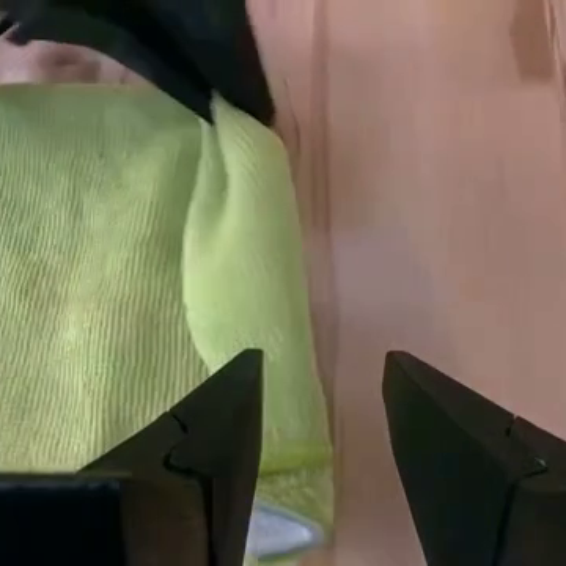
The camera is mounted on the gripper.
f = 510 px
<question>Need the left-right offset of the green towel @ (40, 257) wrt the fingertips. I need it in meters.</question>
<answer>Left 0.093 m</answer>
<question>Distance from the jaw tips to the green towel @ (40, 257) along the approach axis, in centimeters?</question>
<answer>About 6.5 cm</answer>
